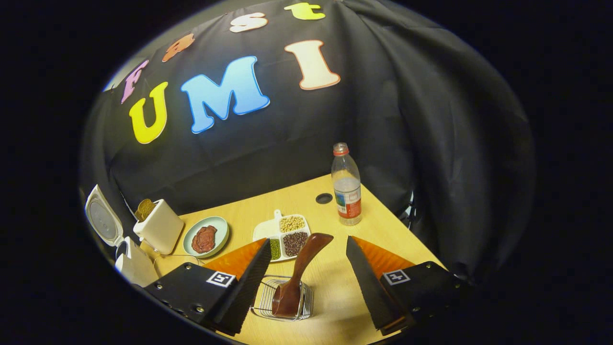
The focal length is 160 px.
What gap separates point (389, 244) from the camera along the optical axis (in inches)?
9.87

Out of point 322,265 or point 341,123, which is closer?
point 322,265

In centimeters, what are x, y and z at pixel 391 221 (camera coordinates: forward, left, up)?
(30.4, -19.3, -12.0)

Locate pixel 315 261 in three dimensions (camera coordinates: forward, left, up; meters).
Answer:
(0.264, -0.016, -0.194)

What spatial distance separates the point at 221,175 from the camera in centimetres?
56.2

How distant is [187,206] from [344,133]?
0.829 m

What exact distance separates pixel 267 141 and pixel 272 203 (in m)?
0.255

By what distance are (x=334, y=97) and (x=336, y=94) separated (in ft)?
0.053

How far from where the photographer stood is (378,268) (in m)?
0.079

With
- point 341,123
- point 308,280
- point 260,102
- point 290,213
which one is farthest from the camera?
point 341,123

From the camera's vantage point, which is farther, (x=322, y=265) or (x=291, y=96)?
(x=291, y=96)

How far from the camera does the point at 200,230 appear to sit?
1.334 feet

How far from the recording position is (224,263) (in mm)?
83

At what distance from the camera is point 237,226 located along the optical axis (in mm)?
424

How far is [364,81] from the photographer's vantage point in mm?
473

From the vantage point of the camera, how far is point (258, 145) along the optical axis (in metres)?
0.545

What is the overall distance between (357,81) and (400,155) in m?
0.384

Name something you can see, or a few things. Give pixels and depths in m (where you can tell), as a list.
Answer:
- wooden spoon (298, 278)
- wire chopstick holder (262, 302)
- worktop (378, 215): 0.332 m
